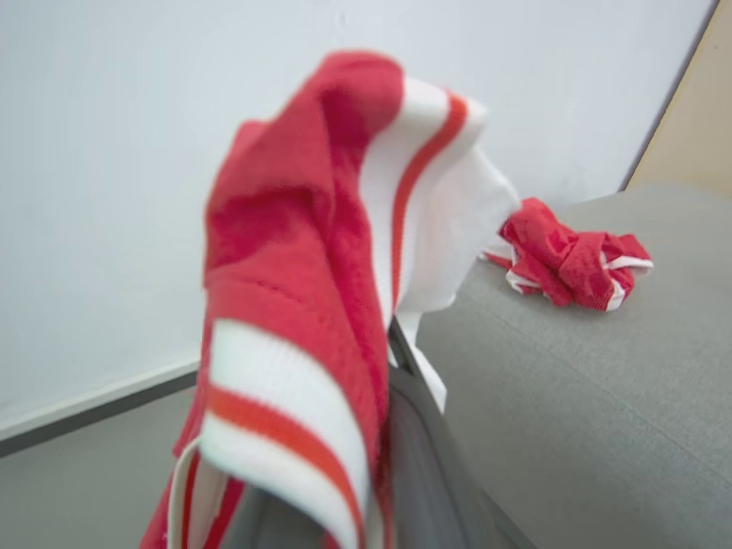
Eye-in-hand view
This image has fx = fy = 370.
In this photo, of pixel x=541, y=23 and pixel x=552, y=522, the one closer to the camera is pixel x=552, y=522.
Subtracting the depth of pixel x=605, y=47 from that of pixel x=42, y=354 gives -46.1 centimeters.
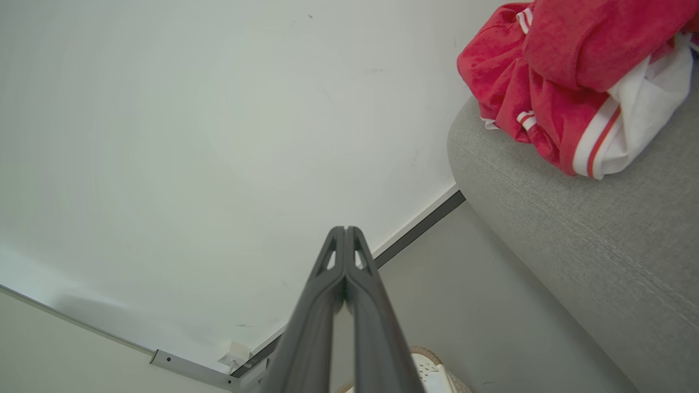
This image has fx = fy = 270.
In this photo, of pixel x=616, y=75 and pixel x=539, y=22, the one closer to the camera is pixel x=616, y=75.
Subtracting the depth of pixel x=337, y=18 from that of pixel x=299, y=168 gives 15.8 centimeters.
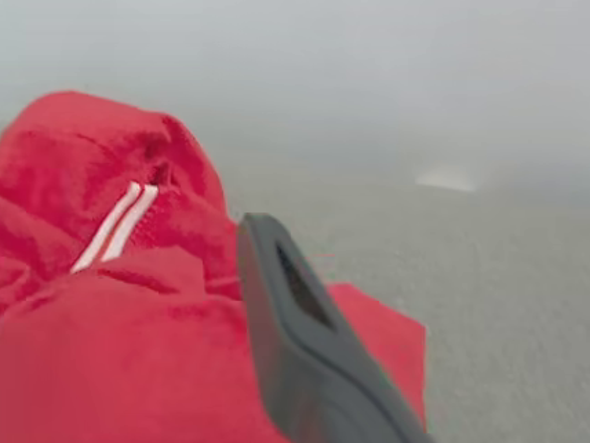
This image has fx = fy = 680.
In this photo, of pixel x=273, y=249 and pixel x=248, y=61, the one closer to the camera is pixel x=273, y=249.
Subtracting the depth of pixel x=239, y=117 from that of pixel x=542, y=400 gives -26.2 centimeters.
